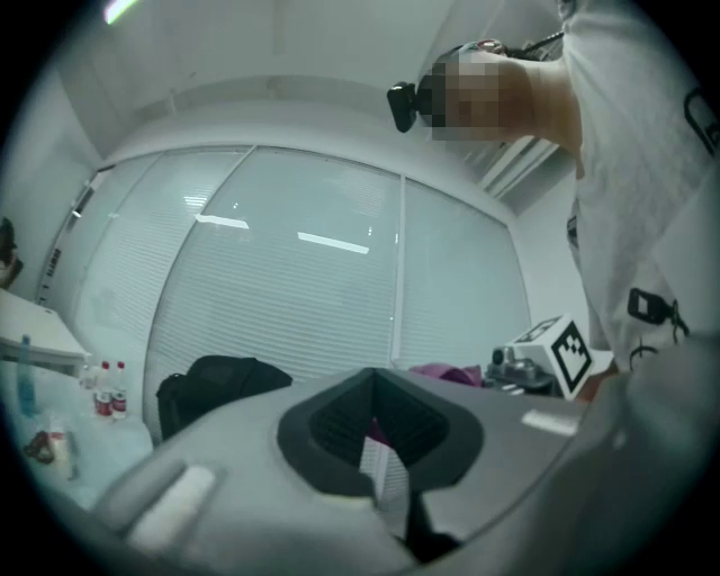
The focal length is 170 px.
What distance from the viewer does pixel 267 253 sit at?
709mm

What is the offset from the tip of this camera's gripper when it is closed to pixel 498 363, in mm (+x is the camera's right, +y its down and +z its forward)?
(144, 34, 43)

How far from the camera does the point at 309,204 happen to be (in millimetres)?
848

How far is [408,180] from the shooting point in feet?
3.656

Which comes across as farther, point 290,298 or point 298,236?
point 298,236

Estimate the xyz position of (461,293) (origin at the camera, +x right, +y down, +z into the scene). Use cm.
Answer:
(54.8, 3.6, 88.1)

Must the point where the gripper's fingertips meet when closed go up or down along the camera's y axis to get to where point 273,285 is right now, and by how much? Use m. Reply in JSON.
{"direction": "up", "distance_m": 0.060}

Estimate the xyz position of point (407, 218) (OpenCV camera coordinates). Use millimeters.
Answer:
(262, -413, 974)

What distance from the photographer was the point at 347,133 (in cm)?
116.5

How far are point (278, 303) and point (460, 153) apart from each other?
2.411 meters

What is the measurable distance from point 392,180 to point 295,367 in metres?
1.251

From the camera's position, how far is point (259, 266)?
0.683 metres

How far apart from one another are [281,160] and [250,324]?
105.8 cm

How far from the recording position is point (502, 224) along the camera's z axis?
49.29 inches

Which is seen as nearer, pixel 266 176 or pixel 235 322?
pixel 235 322

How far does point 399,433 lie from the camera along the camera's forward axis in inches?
3.06

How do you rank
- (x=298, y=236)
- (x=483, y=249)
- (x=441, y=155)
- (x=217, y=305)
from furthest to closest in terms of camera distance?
1. (x=441, y=155)
2. (x=483, y=249)
3. (x=298, y=236)
4. (x=217, y=305)

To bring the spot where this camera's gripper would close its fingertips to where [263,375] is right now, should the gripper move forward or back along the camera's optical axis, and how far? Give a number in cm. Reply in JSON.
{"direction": "forward", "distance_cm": 33.5}

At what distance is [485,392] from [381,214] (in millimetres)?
995

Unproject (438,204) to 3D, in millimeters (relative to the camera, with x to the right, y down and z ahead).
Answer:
(530, -596, 1098)

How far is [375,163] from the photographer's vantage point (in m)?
1.066

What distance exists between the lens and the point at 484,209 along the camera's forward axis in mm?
1214

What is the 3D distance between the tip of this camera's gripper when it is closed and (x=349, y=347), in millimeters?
600

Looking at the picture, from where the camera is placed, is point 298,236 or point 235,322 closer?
point 235,322

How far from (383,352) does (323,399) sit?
0.673m

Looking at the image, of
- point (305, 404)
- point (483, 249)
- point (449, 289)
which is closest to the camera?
point (305, 404)

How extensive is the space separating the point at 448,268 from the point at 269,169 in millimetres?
1266
